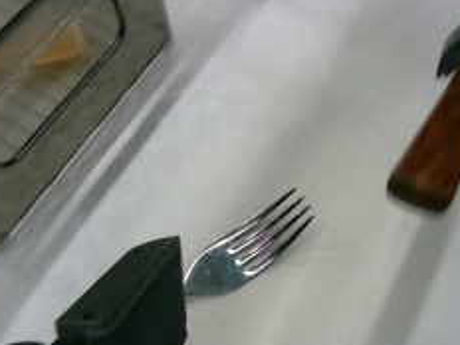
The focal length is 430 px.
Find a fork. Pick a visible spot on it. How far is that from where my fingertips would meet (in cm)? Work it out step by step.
Where the fingertips would meet: pixel (336, 257), depth ≈ 11.2 cm
Fork: pixel (248, 244), depth ≈ 20.4 cm
Ahead = object depth − fingertip depth = 20.4 − 11.2 = 9.2 cm
Right of the fingertips ≈ -3.3 cm
Down from the fingertips ≈ 0.0 cm
Distance = √(ahead² + right² + down²) = √(9.2² + (-3.3)² + 0.0²) = 9.8 cm
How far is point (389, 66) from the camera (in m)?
0.24
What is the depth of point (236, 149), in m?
0.22
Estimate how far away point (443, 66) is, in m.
0.15
